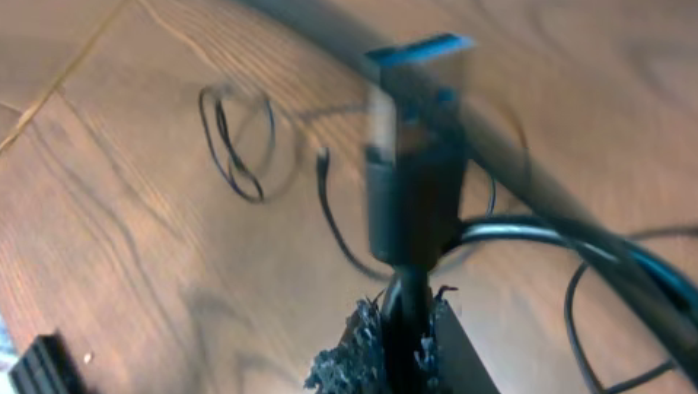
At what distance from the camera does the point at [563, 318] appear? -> Roughly 0.371 meters from the viewpoint.
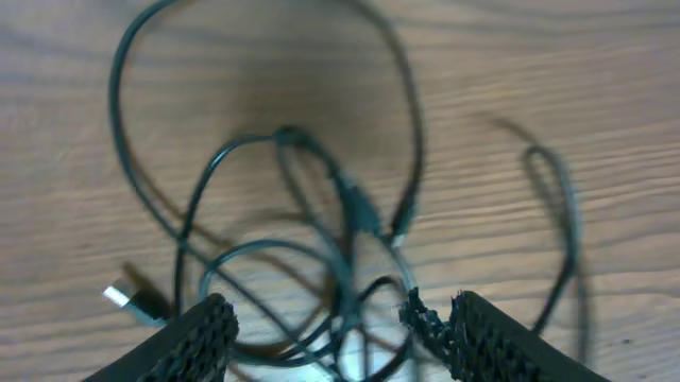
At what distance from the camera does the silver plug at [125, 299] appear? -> Roughly 0.188 meters from the viewpoint.
